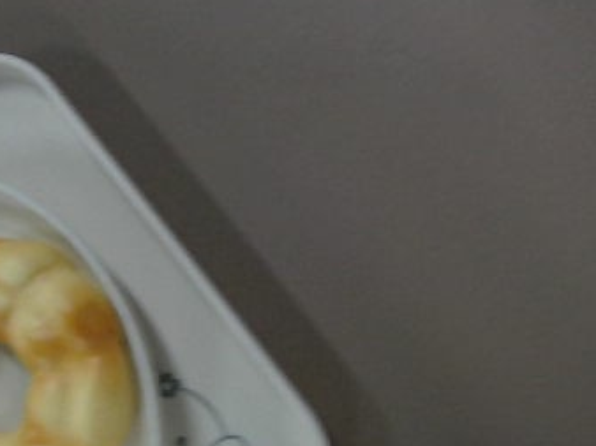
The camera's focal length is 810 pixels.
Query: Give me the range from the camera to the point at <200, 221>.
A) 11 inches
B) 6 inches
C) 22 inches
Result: A
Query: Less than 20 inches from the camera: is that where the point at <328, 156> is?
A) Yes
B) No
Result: A
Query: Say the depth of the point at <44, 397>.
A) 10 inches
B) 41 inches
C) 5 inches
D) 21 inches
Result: A
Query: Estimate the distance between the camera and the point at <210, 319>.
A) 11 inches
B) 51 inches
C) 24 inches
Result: A
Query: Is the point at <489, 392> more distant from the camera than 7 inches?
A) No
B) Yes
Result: B
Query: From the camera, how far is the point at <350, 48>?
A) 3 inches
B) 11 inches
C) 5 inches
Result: B
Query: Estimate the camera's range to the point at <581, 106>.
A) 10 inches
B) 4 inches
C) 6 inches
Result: A
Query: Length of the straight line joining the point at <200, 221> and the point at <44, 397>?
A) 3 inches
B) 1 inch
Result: A
